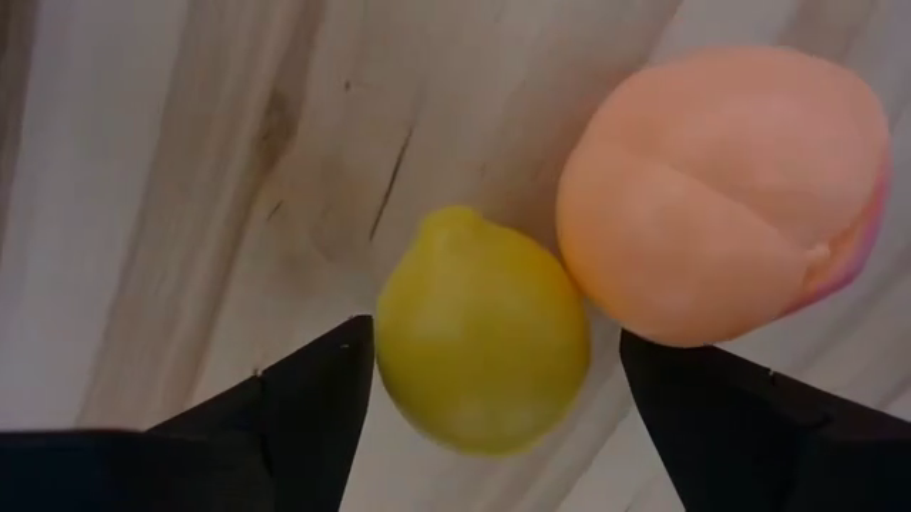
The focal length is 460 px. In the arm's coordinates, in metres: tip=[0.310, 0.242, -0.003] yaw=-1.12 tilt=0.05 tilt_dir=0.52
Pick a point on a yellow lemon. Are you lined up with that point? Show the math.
Yellow lemon: pixel (480, 329)
Where the gripper would land: (501, 340)
Gap right in the image ~ -0.006 m
Gap up in the image ~ 0.012 m
Image right, in the arm's axes = (cos(yaw), sin(yaw)) = (cos(-1.12), sin(-1.12)) = (0.436, -0.900)
Image up, in the arm's axes = (-sin(yaw), cos(yaw)) = (0.900, 0.436)
Move = gap right * image right + gap up * image up = -0.006 * (0.436, -0.900) + 0.012 * (0.900, 0.436) = (0.008, 0.011) m
New position = tip + move = (0.310, 0.242) + (0.008, 0.011) = (0.318, 0.253) m
Distance to move = sqrt(0.008**2 + 0.011**2) = 0.014 m
Lined up (within 0.02 m)? 0.014 < 0.02, so yes
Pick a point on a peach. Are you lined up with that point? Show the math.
Peach: pixel (719, 192)
Where the gripper would land: (501, 340)
Gap right in the image ~ 0.028 m
Gap up in the image ~ 0.040 m
Image right, in the arm's axes = (cos(yaw), sin(yaw)) = (cos(-1.12), sin(-1.12)) = (0.436, -0.900)
Image up, in the arm's axes = (-sin(yaw), cos(yaw)) = (0.900, 0.436)
Move = gap right * image right + gap up * image up = 0.028 * (0.436, -0.900) + 0.040 * (0.900, 0.436) = (0.048, -0.008) m
New position = tip + move = (0.310, 0.242) + (0.048, -0.008) = (0.358, 0.234) m
Distance to move = sqrt(0.048**2 + (-0.008)**2) = 0.049 m
Lined up (within 0.02 m)? 0.049 >= 0.02, so no
